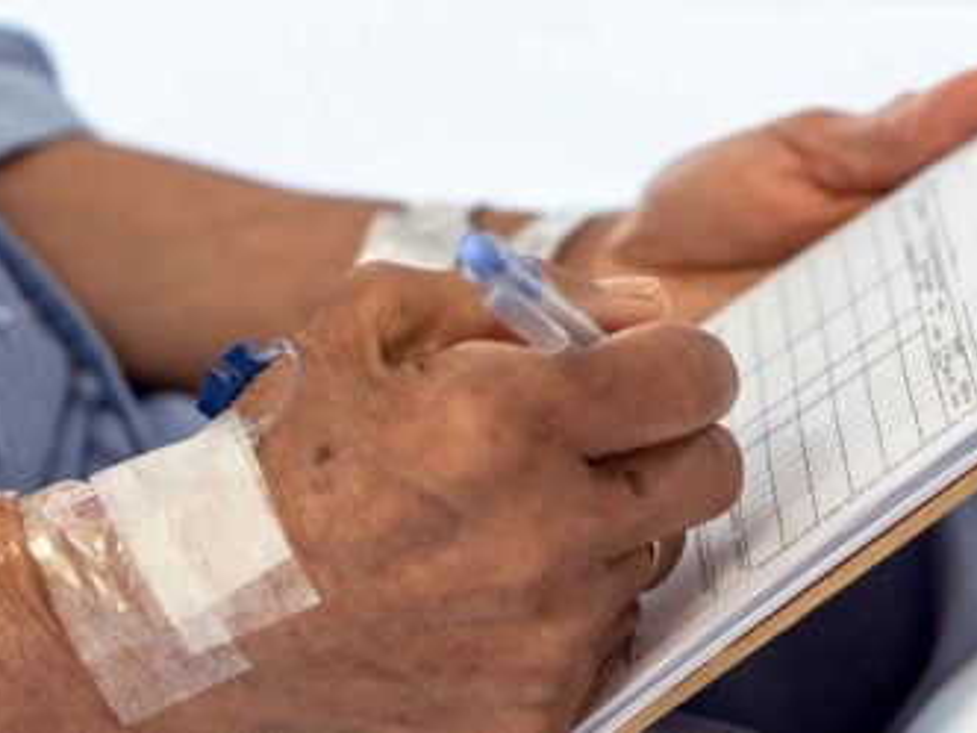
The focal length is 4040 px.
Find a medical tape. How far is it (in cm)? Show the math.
Pixel: (207, 534)
Opposite edges: (157, 451), (257, 628)
Apparent span = sqrt((257 - 157)**2 + (628 - 451)**2) = 203 px
Real span ~ 5.5 cm
Depth = focal length * real span / apparent span = 4040 * 5.5 / 203 = 109.5 cm
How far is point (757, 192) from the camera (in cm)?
145.3
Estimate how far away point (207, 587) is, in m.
1.094
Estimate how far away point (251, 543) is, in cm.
109.3
